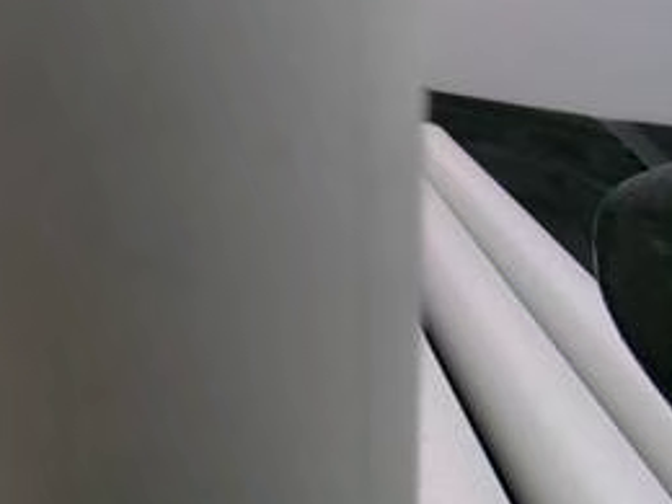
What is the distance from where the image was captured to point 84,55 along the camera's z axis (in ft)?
0.155

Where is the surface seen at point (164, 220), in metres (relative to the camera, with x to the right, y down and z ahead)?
(-0.009, -0.002, 0.052)

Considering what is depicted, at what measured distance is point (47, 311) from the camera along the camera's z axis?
52 mm

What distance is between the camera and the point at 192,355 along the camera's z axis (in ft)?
0.185

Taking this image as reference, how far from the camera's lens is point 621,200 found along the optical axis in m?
0.098

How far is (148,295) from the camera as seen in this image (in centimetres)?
5.4

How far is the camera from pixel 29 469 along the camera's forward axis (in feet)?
0.187

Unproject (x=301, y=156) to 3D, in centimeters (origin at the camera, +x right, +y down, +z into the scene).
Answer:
(-0.2, -0.5, 5.6)

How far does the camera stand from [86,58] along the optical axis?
4.7 centimetres

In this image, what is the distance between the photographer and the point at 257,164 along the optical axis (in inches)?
2.10

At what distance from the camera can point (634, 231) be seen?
3.71 inches

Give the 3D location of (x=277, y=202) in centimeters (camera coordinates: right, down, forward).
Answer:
(-0.3, -0.3, 5.5)
